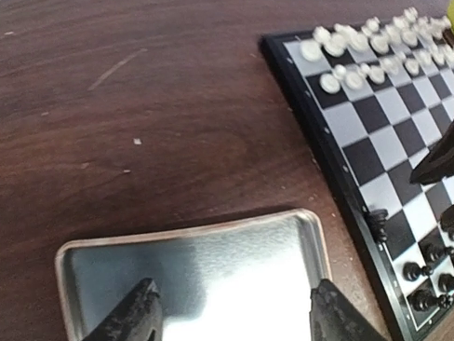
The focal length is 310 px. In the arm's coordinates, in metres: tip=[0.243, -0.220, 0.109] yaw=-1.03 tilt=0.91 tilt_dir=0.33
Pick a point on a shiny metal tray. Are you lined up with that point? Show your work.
Shiny metal tray: pixel (235, 281)
Spot straight below the gripper: (195, 285)
Offset right in the picture ~ 0.026 m
Offset up in the picture ~ 0.003 m
Picture right, in the arm's axes = (cos(yaw), sin(yaw)) = (cos(-1.03), sin(-1.03)) = (0.515, -0.857)
Picture up, in the arm's axes = (-sin(yaw), cos(yaw)) = (0.857, 0.515)
Move = offset right * picture right + offset up * picture up = 0.026 * (0.515, -0.857) + 0.003 * (0.857, 0.515) = (0.016, -0.021) m
New position = tip + move = (0.243, -0.220) + (0.016, -0.021) = (0.259, -0.241) m
Length of the move = sqrt(0.016**2 + (-0.021)**2) = 0.026 m
Lined up (within 0.02 m)? 0.026 >= 0.02, so no
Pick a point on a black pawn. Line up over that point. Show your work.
Black pawn: pixel (413, 270)
Spot straight below the gripper: (195, 285)
Offset right in the picture ~ 0.157 m
Offset up in the picture ~ 0.000 m
Picture right, in the arm's axes = (cos(yaw), sin(yaw)) = (cos(-1.03), sin(-1.03)) = (0.515, -0.857)
Picture up, in the arm's axes = (-sin(yaw), cos(yaw)) = (0.857, 0.515)
Move = offset right * picture right + offset up * picture up = 0.157 * (0.515, -0.857) + 0.000 * (0.857, 0.515) = (0.081, -0.135) m
New position = tip + move = (0.243, -0.220) + (0.081, -0.135) = (0.324, -0.355) m
Length of the move = sqrt(0.081**2 + (-0.135)**2) = 0.157 m
Lined up before the move (within 0.02 m)? 0.157 >= 0.02, so no
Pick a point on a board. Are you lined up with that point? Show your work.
Board: pixel (369, 133)
Spot straight below the gripper: (195, 285)
Offset right in the picture ~ 0.132 m
Offset up in the picture ~ 0.111 m
Picture right, in the arm's axes = (cos(yaw), sin(yaw)) = (cos(-1.03), sin(-1.03)) = (0.515, -0.857)
Picture up, in the arm's axes = (-sin(yaw), cos(yaw)) = (0.857, 0.515)
Move = offset right * picture right + offset up * picture up = 0.132 * (0.515, -0.857) + 0.111 * (0.857, 0.515) = (0.163, -0.056) m
New position = tip + move = (0.243, -0.220) + (0.163, -0.056) = (0.406, -0.276) m
Length of the move = sqrt(0.163**2 + (-0.056)**2) = 0.172 m
Lined up (within 0.02 m)? 0.172 >= 0.02, so no
